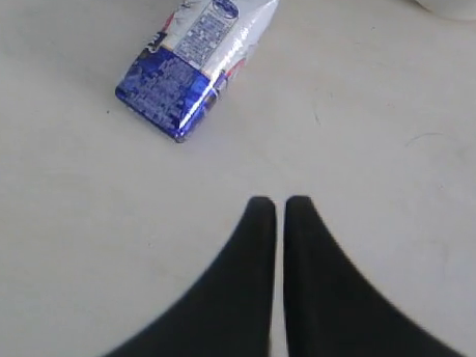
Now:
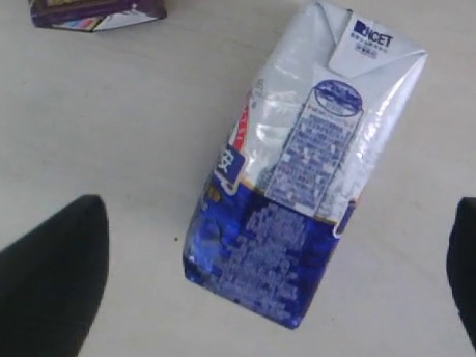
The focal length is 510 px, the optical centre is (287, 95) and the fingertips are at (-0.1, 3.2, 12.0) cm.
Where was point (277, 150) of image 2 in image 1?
[185, 29]
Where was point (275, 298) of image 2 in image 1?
[167, 114]
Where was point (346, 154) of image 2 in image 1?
[224, 38]
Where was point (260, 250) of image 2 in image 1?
[164, 83]
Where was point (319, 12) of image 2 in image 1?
out of view
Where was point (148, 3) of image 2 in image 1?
out of view
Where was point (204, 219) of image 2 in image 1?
[134, 67]
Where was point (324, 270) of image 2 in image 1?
[200, 106]
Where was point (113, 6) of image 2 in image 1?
out of view
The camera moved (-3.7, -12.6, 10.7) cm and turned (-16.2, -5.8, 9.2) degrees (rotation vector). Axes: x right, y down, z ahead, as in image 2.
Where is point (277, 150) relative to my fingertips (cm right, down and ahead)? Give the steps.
Match in image 1: (185, 29)
Lens distortion: small
Corrected for the turn = (185, 29) rotated by (16.2, 5.8, -9.2) degrees = (210, -110)
Disparity in y = -110 − 150 = -260 px
Pixels from centre = -110 − 95 = -205 px
Depth = (focal length × move down − pixels from centre × move ahead) ÷ disparity = (510 × (-12.6) − (-205) × 10.7) ÷ (-260) = (-6426 − (-2193.5)) ÷ (-260) = -4232.5 ÷ (-260) = 16.3 cm
Right of the camera = (x − centre x) × depth ÷ focal length = (277 − 287) × 16.3 ÷ 510 = -0.3 cm
Down from the camera = (y − centre y) × depth ÷ focal length = (150 − 95) × 16.3 ÷ 510 = 1.8 cm
From the fingertips = (right, down, depth) − fingertips = (-0.3, 1.8, 16.3) − (-0.1, 3.2, 12.0) = (-0.2, -1.4, 4.3) cm
If I closed now, would that point be between the fingertips? no
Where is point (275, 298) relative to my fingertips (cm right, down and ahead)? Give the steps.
Match in image 1: (167, 114)
Lens distortion: small
Corrected for the turn = (167, 114) rotated by (16.2, 5.8, -9.2) degrees = (211, -16)
Disparity in y = -16 − 298 = -314 px
Pixels from centre = -16 − 95 = -111 px
Depth = (focal length × move down − pixels from centre × move ahead) ÷ disparity = (510 × (-12.6) − (-111) × 10.7) ÷ (-314) = (-6426 − (-1187.7)) ÷ (-314) = -5238.3 ÷ (-314) = 16.7 cm
Right of the camera = (x − centre x) × depth ÷ focal length = (275 − 287) × 16.7 ÷ 510 = -0.4 cm
Down from the camera = (y − centre y) × depth ÷ focal length = (298 − 95) × 16.7 ÷ 510 = 6.6 cm
From the fingertips = (right, down, depth) − fingertips = (-0.4, 6.6, 16.7) − (-0.1, 3.2, 12.0) = (-0.3, 3.4, 4.7) cm
If I closed now, would that point be between the fingertips? no
